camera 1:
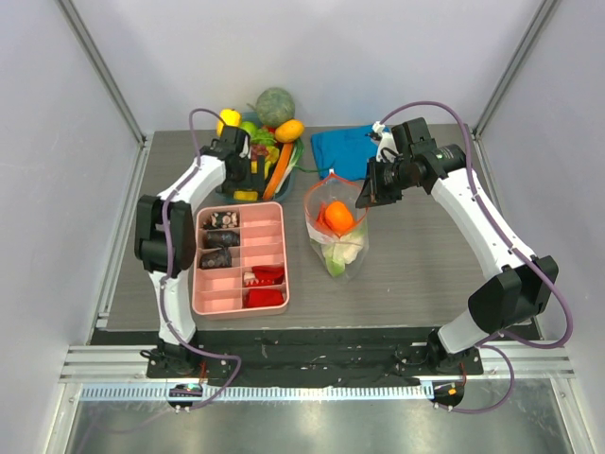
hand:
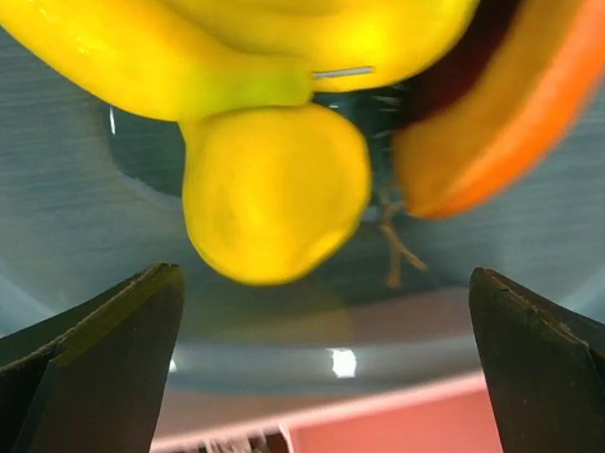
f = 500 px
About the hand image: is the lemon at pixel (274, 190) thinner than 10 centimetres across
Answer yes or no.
yes
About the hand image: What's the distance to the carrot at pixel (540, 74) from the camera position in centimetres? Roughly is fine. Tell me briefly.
15 centimetres or so.
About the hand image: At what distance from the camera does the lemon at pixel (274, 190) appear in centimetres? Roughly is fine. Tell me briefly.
Somewhere near 16 centimetres.
